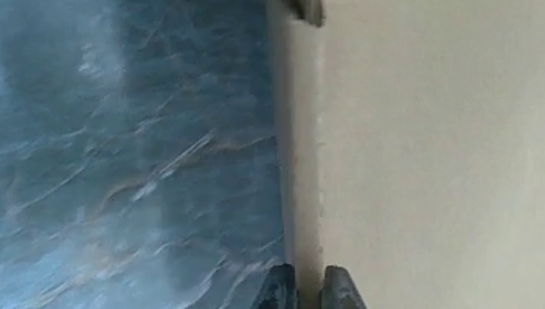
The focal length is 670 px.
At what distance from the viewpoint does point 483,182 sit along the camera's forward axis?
20.8cm

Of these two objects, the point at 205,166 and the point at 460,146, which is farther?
the point at 460,146

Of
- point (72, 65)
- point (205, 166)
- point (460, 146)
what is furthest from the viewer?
point (460, 146)

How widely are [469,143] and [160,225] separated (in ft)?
0.31

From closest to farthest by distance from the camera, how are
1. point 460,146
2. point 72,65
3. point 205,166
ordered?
point 72,65
point 205,166
point 460,146

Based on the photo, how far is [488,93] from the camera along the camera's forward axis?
0.20m

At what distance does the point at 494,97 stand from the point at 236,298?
0.318 ft

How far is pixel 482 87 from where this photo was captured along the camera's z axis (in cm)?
19.6

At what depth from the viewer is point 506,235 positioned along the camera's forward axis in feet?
0.71

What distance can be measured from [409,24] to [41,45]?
94 mm

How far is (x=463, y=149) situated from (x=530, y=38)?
0.04 m

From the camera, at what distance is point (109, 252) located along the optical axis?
0.17 m

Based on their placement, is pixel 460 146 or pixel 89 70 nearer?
pixel 89 70

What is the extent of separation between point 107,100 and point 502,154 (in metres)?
0.12

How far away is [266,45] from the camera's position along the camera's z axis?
17.5 centimetres

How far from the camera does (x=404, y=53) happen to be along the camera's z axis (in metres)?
0.19

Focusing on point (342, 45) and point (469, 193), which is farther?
point (469, 193)

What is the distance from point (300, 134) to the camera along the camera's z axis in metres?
0.18

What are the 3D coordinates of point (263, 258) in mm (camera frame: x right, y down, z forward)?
(-2, 30, 193)

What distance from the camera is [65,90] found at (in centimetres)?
15.7

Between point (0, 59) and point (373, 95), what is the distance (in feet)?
0.31

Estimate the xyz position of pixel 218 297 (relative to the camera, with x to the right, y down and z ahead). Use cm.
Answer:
(-1.5, 4.1, 18.9)

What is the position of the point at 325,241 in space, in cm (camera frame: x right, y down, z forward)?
(1.6, 2.6, 19.5)
